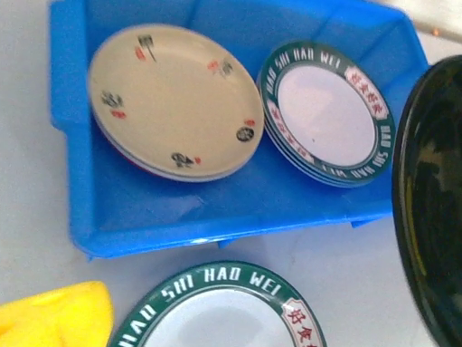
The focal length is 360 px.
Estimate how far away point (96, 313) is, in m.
0.088
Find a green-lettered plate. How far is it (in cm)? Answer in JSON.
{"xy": [325, 112], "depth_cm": 40.7}
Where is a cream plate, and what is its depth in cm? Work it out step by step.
Location: (175, 99)
Edge pixels: (96, 50), (252, 154)
Size in pixels = √((252 − 96)² + (154 − 50)²) = 187 px
Actual size ≈ 15.2 cm
Distance = focal length × actual size / size in pixels = 360 × 15.2 / 187 = 29.3 cm
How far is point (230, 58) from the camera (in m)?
0.354
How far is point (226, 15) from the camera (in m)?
0.355
